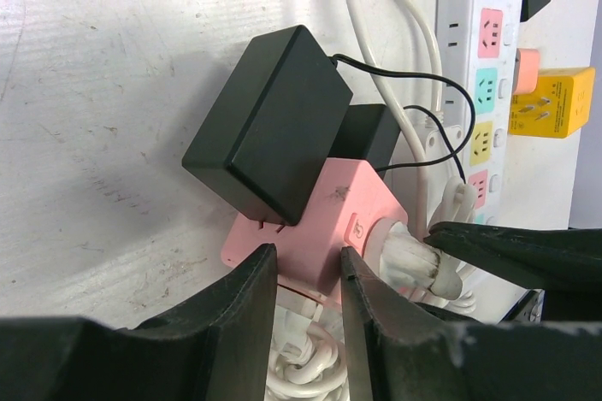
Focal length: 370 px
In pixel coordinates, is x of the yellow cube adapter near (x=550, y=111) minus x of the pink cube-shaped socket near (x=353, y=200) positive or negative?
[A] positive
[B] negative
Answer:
A
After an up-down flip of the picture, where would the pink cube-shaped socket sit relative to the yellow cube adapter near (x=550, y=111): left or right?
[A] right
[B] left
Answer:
B
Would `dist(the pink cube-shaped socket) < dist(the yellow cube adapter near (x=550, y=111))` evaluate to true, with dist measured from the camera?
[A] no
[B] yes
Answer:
B
